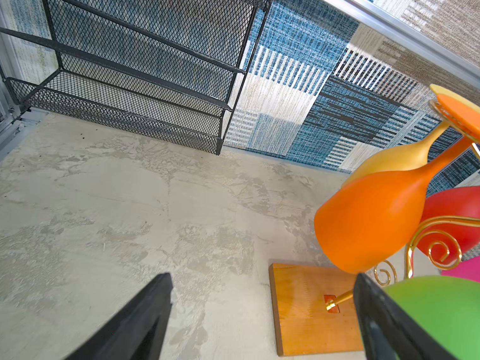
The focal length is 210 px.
Prompt: Give the horizontal offset in the image from the fingertips to the rack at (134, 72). A rough figure will do.
Response: 0.23 meters to the left

Prompt: What depth does the camera see the rack at? A rough figure will do.
Response: 0.40 meters

Prompt: Report the rack's offset above or below the gripper's aim line in the gripper's frame. A rough figure will do.
Response: 0.05 meters up

